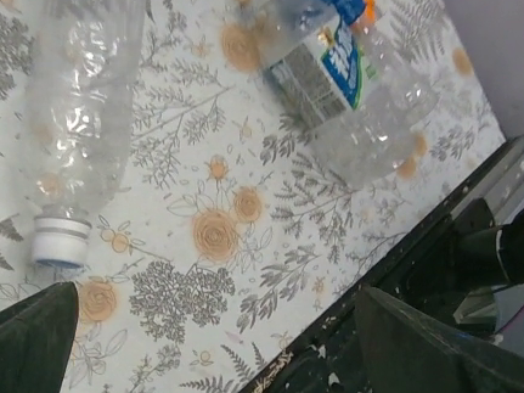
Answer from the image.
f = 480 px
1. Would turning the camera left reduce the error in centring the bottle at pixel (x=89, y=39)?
yes
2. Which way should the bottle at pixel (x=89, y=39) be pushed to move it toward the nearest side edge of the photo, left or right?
left
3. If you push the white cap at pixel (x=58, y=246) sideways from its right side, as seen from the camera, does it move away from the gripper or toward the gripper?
away from the gripper
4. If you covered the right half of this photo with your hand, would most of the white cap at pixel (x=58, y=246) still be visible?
yes
